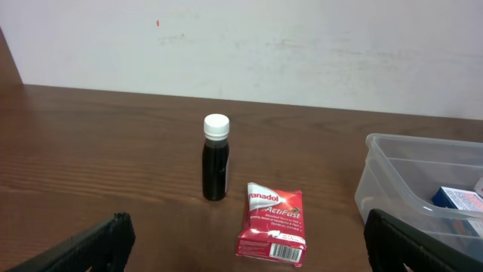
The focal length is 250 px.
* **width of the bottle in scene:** 3.1 centimetres
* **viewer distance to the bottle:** 28.1 centimetres
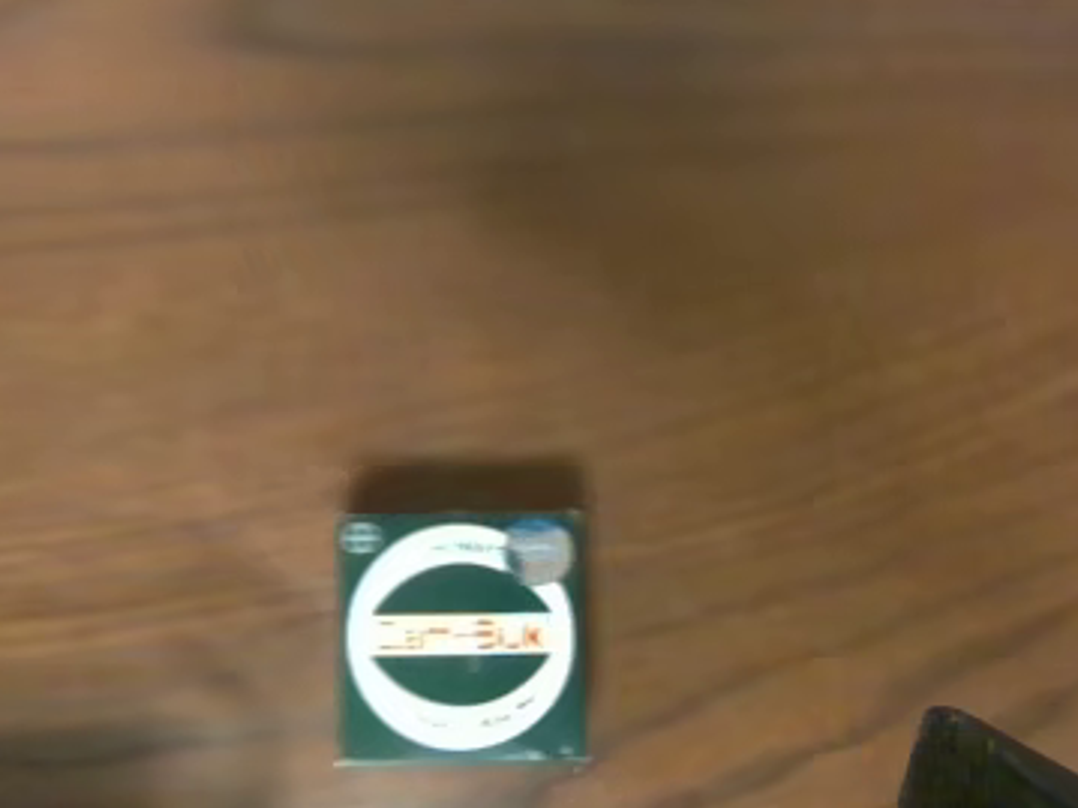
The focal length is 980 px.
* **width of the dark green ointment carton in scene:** 6.1 centimetres
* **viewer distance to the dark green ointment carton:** 24.6 centimetres
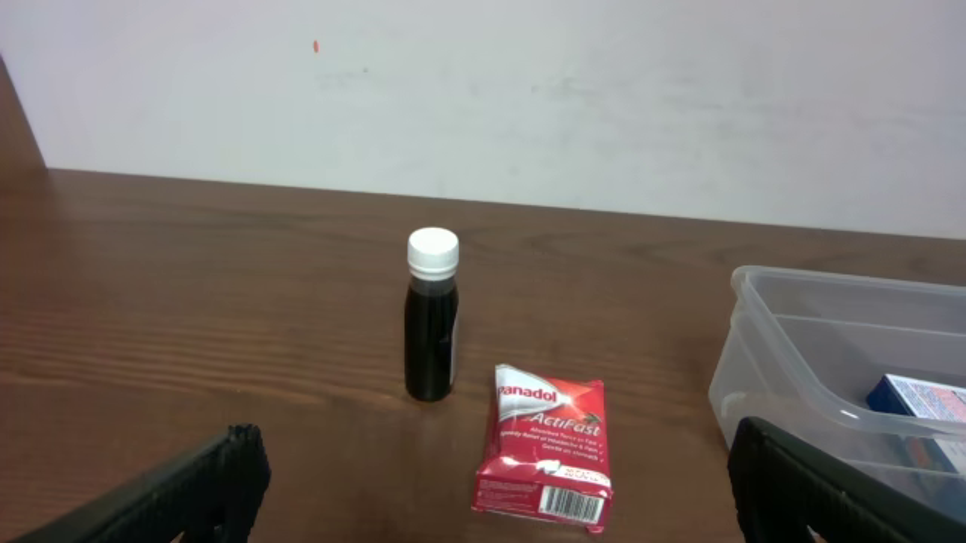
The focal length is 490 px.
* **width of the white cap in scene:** 2.8 centimetres
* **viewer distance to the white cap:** 28.1 centimetres
